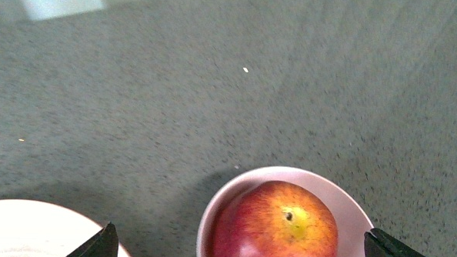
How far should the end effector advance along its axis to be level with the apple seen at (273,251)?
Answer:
around 2.0 in
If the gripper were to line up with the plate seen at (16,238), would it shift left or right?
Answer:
left
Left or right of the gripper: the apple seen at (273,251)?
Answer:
right
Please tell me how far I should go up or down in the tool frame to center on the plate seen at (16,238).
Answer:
down by 3.3 in
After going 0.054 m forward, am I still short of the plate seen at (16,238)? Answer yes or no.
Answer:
yes
